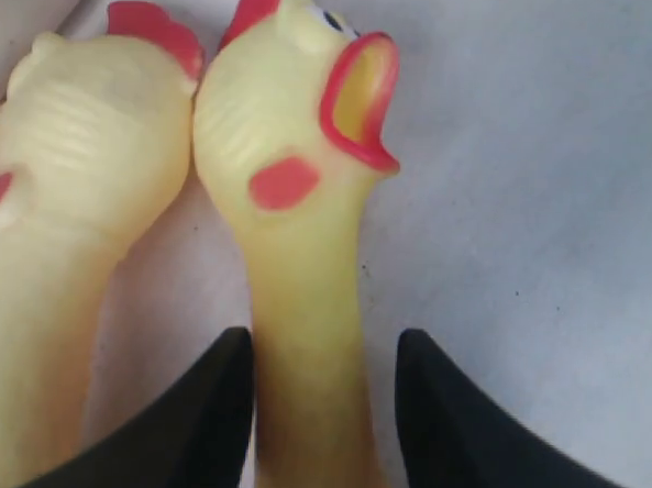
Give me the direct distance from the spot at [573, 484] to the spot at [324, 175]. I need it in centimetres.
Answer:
Roughly 7 cm.
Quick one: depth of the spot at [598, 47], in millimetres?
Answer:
Somewhere near 164 mm.
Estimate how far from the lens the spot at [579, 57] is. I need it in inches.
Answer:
6 in from the camera.
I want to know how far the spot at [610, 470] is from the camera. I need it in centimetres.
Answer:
15 cm, roughly.
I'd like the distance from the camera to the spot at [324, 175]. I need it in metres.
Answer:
Depth: 0.11 m.
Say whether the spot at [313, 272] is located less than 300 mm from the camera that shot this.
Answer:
yes
